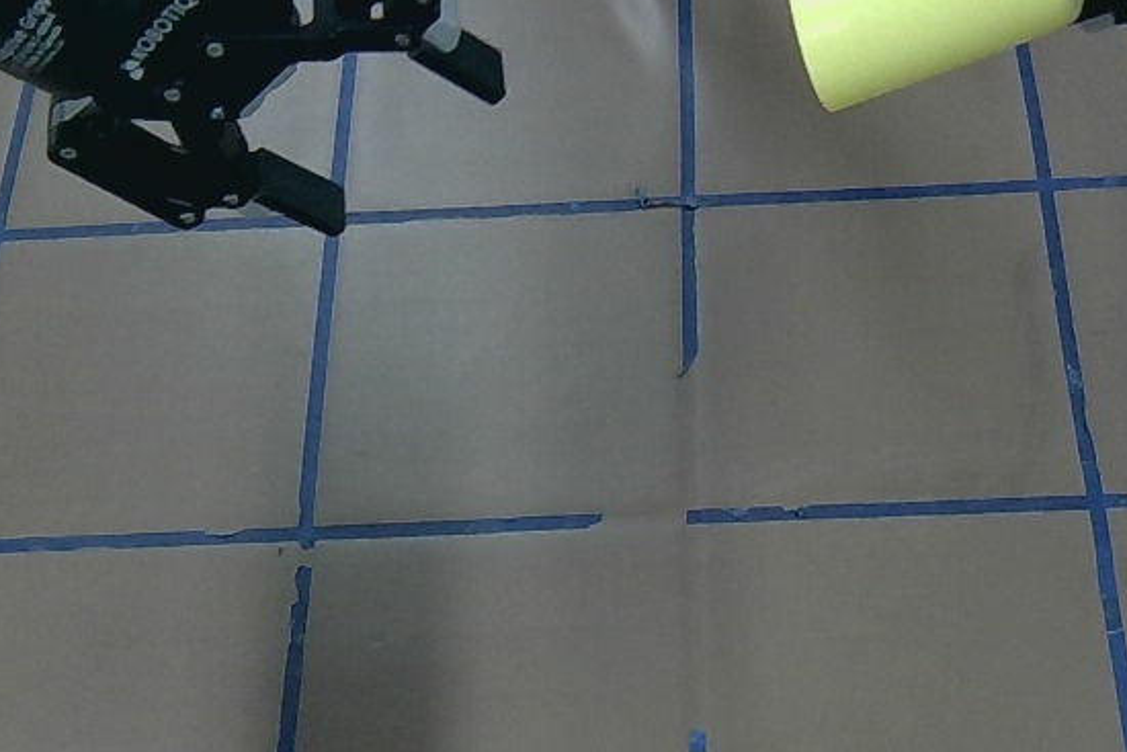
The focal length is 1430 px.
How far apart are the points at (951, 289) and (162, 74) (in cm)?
60.1
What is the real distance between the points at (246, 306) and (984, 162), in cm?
51.3
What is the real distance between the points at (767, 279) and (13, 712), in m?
0.544
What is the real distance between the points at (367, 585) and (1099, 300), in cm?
50.5
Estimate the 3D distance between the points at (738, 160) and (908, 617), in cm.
35.3
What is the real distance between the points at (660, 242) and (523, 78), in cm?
17.8
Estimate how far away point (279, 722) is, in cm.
84.2
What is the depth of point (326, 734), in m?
0.838
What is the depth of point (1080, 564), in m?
0.860
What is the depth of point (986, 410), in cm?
90.2
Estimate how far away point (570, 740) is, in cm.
83.0
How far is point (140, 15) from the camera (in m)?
0.412
